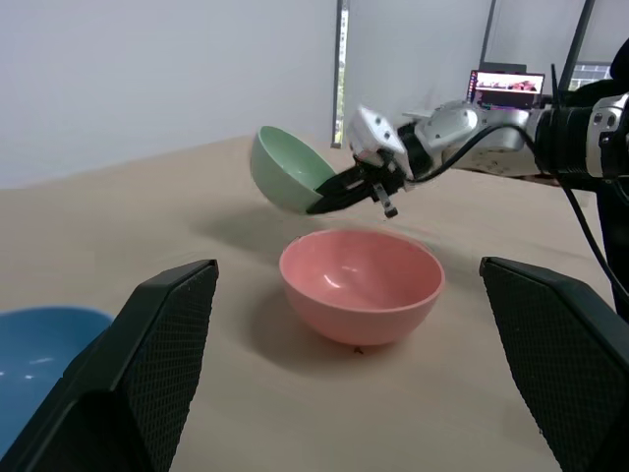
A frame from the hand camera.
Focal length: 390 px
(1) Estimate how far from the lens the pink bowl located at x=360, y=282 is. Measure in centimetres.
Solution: Approximately 36.1 centimetres
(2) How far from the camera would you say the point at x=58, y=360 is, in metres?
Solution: Approximately 0.260 metres
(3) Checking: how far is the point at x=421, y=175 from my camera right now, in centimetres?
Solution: Approximately 38.8 centimetres
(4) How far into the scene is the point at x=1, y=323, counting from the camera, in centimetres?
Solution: Approximately 25.3 centimetres
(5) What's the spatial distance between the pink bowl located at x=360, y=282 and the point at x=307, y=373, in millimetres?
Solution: Approximately 112 millimetres
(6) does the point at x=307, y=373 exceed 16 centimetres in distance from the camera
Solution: Yes
